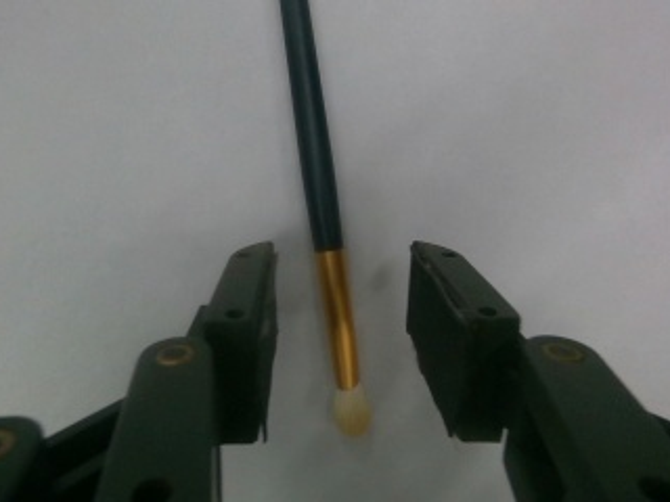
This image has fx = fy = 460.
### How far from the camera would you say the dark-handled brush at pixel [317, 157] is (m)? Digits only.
0.109

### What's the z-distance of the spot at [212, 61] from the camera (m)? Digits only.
0.107

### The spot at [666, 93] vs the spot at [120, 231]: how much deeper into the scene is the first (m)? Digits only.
0.025

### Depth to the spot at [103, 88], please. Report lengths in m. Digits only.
0.102

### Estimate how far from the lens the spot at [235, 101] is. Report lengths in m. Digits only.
0.109

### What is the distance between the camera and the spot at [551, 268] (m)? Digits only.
0.131

